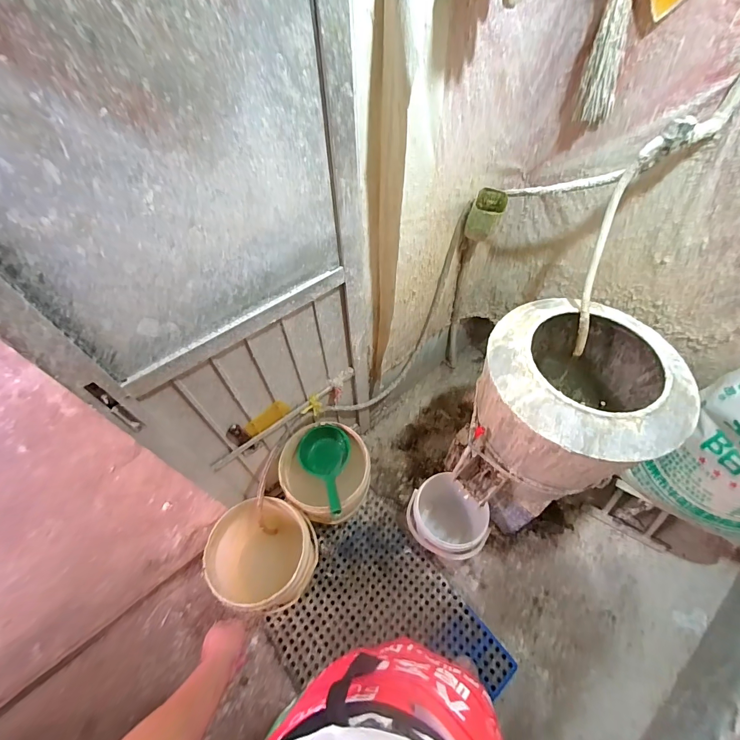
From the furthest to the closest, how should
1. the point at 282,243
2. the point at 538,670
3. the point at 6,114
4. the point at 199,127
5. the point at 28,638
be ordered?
the point at 28,638 > the point at 538,670 > the point at 282,243 > the point at 199,127 > the point at 6,114

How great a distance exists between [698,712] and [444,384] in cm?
140.3

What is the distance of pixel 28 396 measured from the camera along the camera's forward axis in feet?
6.918

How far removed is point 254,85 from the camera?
0.541m

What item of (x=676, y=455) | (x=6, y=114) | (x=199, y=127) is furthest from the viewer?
(x=676, y=455)

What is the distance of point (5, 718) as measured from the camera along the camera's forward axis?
1.248 meters

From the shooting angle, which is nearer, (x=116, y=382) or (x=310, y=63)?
(x=310, y=63)

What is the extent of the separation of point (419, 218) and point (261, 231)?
514mm

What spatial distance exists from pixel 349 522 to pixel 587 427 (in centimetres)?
103.9

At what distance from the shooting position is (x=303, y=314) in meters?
0.944

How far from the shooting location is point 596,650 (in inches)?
50.52

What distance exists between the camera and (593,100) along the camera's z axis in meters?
0.950

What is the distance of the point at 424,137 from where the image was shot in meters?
0.853

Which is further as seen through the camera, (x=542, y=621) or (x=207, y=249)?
(x=542, y=621)

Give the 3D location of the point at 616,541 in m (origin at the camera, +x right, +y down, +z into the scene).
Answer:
(1.018, 0.708, 1.484)

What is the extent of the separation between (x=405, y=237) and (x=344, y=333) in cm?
33.9

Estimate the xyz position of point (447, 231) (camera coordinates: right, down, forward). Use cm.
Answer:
(25.5, -45.5, 118.0)

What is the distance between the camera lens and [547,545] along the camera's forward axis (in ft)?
4.878

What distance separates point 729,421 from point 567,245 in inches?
28.12

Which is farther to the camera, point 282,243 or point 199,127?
point 282,243

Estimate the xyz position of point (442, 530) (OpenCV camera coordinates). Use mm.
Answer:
(302, 671, 1499)

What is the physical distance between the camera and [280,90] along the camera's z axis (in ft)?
1.864

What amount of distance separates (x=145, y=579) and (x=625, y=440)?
1744 millimetres
